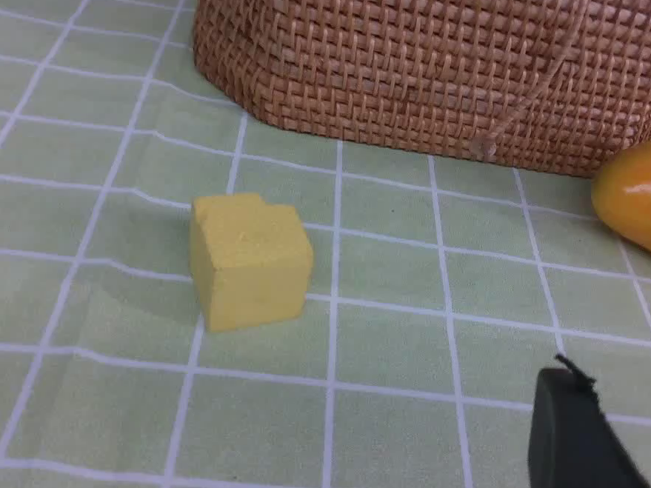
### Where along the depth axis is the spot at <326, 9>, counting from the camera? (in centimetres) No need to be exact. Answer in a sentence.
As far as I can tell, the spot at <326, 9> is 28 cm from the camera.

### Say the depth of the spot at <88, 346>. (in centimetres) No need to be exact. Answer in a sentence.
The spot at <88, 346> appears at a camera distance of 22 cm.

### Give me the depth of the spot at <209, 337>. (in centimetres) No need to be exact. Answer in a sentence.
The estimated depth of the spot at <209, 337> from the camera is 24 cm.

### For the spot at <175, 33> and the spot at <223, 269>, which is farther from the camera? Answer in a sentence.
Comparing how far the spot at <175, 33> and the spot at <223, 269> are from the camera, the farther is the spot at <175, 33>.

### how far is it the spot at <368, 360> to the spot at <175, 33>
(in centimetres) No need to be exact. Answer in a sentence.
In the real scene, the spot at <368, 360> and the spot at <175, 33> are separated by 22 cm, point to point.

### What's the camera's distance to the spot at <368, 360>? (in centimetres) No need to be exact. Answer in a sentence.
The image puts the spot at <368, 360> at a depth of 25 cm.

